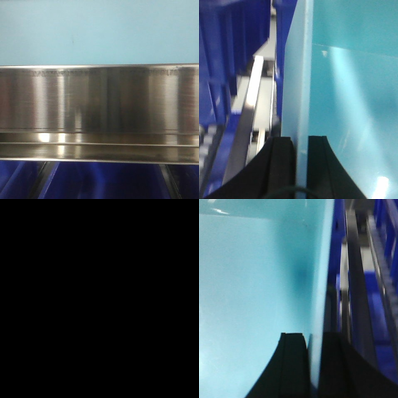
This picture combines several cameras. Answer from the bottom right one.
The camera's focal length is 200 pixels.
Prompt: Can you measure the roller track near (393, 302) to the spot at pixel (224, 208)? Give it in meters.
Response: 0.447 metres

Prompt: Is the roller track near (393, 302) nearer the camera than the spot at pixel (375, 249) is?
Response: Yes

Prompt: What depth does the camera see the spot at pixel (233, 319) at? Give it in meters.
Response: 0.192 metres

